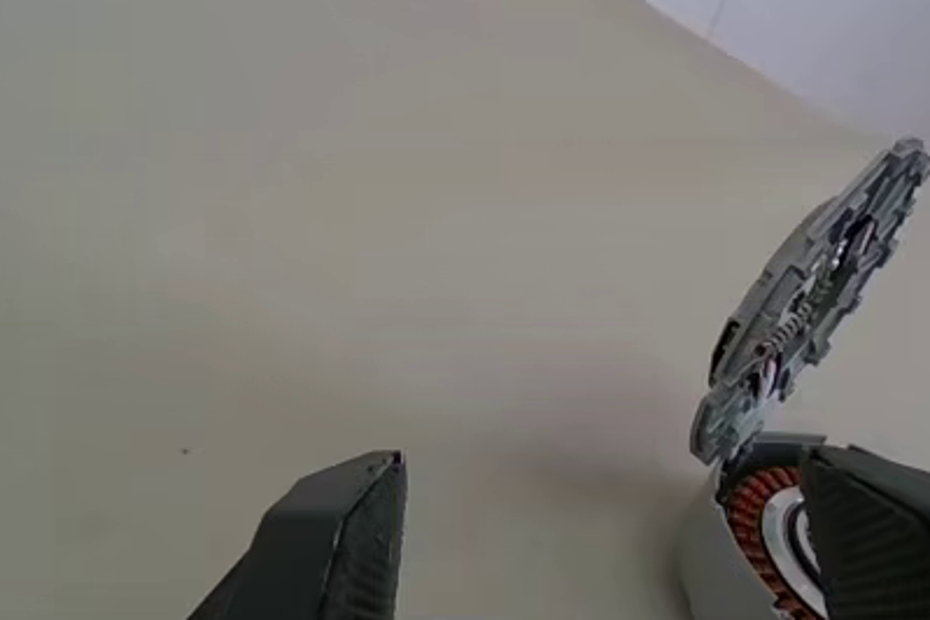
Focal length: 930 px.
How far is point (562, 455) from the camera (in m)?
0.27
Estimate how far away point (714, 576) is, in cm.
22.1
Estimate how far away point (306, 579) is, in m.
0.07
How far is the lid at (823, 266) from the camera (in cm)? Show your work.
Real size ≈ 8.7 cm
Endpoints: (696, 453), (912, 138)
Size in pixels = √((912 - 696)² + (453 - 138)²) = 382 px
Distance from the camera = focal length · real size / size in pixels = 930 · 8.7 / 382 = 21.2 cm
